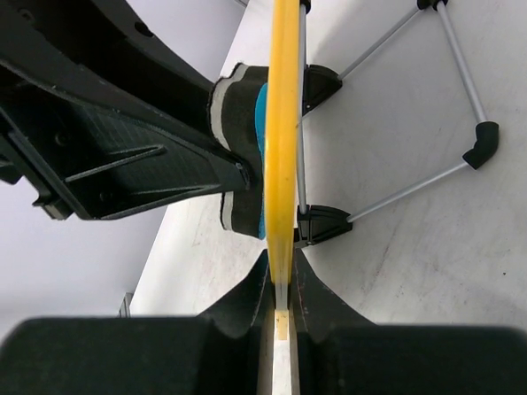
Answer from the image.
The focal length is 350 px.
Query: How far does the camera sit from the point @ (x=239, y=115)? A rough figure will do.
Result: 127 mm
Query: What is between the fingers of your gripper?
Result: A long yellow strip
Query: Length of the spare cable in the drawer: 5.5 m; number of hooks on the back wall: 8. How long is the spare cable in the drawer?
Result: The spare cable in the drawer is 5.5 m long.
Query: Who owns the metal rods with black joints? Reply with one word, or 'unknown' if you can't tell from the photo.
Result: Unknown
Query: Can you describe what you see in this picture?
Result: A black gripper at the bottom has a long yellow strip between its fingers, with another black mechanical arm at the left and thin metal rods with black joints over a pale surface.
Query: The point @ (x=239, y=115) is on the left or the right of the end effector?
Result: left
